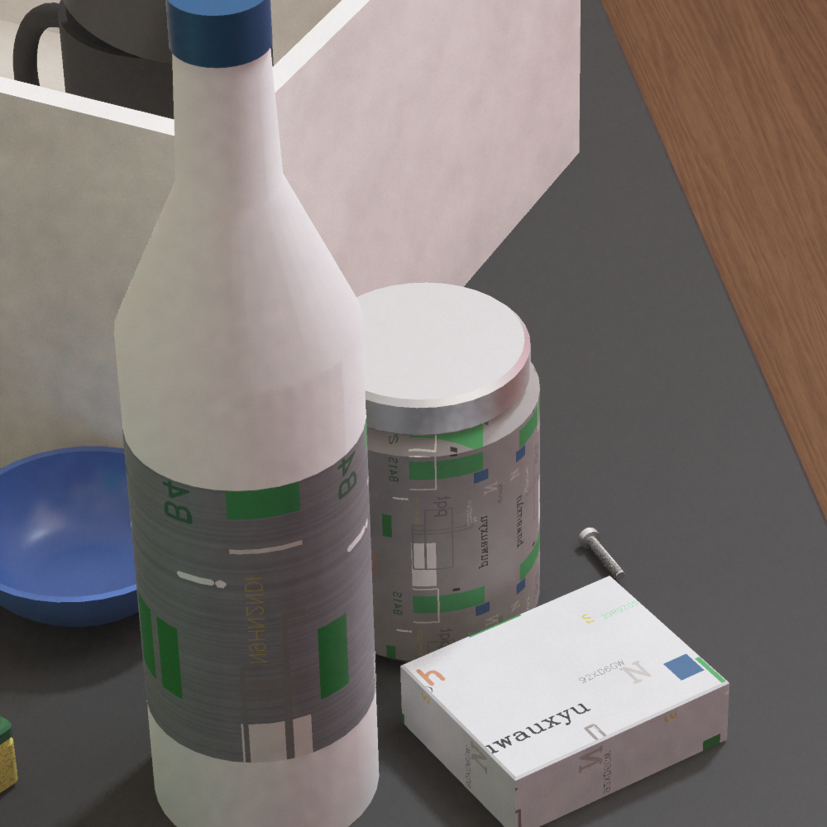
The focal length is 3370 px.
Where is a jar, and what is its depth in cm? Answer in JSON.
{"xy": [449, 465], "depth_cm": 112.9}
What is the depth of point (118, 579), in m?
1.222
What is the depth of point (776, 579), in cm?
122.0
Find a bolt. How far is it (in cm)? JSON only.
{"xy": [594, 543], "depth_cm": 123.1}
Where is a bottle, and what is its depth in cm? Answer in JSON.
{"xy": [246, 464], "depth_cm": 101.6}
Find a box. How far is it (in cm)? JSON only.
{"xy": [564, 704], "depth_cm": 112.7}
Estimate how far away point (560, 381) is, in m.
1.323
